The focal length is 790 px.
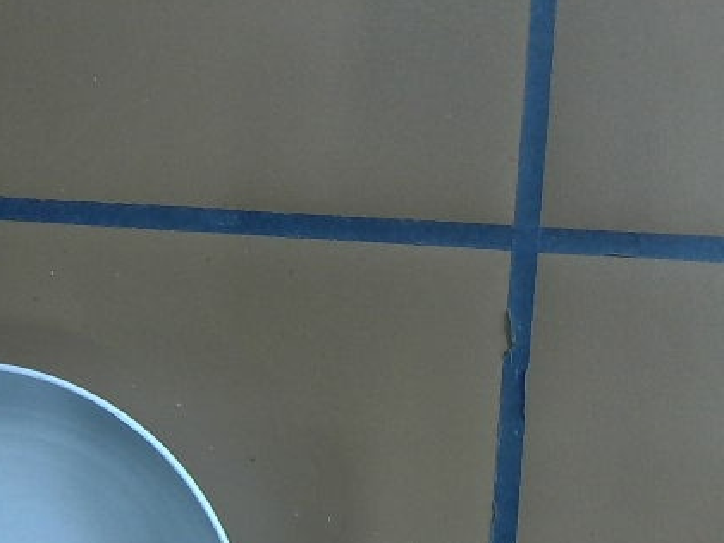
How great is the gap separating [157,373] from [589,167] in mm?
193

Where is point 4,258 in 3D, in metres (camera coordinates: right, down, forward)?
(-0.150, -0.005, 0.331)

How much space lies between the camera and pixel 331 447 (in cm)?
31.9

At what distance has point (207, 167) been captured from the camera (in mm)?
327

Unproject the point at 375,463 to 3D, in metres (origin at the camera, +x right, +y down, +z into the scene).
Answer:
(0.006, 0.077, 0.317)

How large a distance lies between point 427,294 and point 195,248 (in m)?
0.10

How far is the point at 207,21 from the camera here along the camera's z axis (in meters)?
0.33

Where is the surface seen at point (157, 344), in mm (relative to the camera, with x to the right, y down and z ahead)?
(-85, 30, 325)

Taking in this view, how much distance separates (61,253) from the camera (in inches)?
12.96

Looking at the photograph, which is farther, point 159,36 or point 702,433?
point 159,36

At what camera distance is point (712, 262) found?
0.31m

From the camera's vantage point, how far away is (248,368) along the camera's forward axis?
0.32 m

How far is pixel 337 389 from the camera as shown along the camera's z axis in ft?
1.05

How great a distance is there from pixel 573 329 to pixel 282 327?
0.380 ft

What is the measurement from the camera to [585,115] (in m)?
0.32

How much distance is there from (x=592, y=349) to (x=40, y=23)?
0.861ft

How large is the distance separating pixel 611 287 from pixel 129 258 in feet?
0.64

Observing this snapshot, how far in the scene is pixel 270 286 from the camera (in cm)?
32.3

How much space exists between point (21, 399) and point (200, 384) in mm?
70
